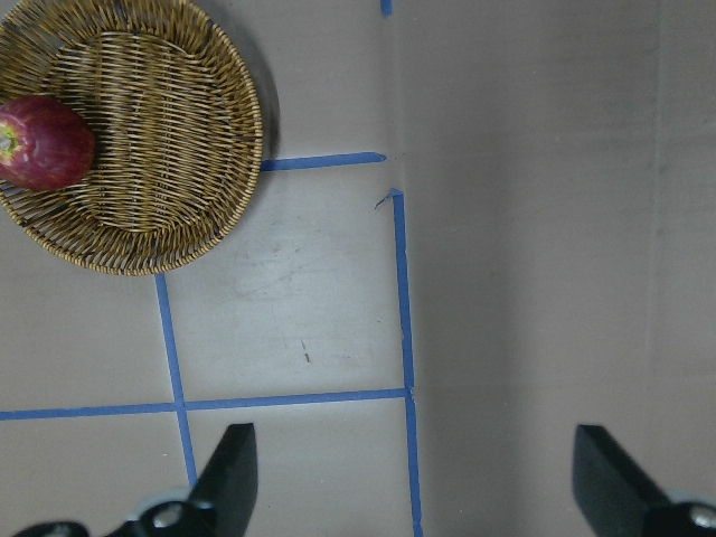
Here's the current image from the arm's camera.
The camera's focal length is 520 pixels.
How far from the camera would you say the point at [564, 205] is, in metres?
about 0.476 metres
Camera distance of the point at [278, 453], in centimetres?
about 53.6 centimetres
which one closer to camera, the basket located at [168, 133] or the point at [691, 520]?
the point at [691, 520]
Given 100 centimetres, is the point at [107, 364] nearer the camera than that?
yes
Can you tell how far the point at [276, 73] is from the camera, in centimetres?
about 45.6 centimetres
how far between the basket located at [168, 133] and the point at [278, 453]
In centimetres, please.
about 32.9 centimetres
